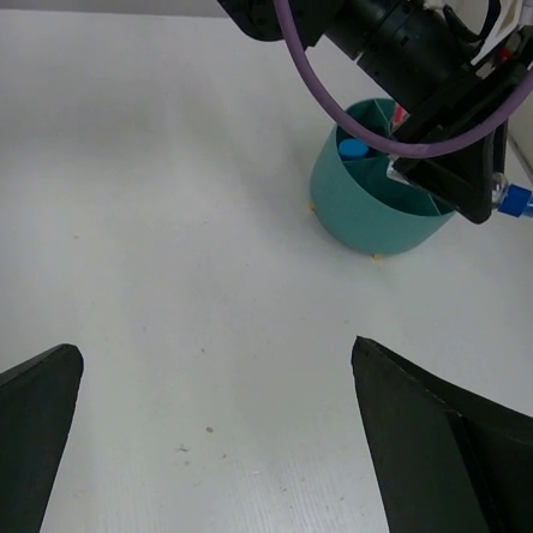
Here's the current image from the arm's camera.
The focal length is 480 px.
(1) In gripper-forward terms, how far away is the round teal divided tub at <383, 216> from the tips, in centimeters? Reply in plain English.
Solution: For the fingertips to be even with the round teal divided tub at <383, 216>, the arm must advance 25.2 centimeters.
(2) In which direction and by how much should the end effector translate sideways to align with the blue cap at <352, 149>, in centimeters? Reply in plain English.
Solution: I need to move sideways to line up with the blue cap at <352, 149>, and the move is 11.4 centimeters to the right.
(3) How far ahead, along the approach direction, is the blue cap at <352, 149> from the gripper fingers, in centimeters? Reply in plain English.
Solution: Moving straight along its axis, the tool tip reaches the level of the blue cap at <352, 149> after 28.9 centimeters.
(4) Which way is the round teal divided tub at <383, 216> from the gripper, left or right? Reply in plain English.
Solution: Relative to the end effector, the round teal divided tub at <383, 216> falls on the right.
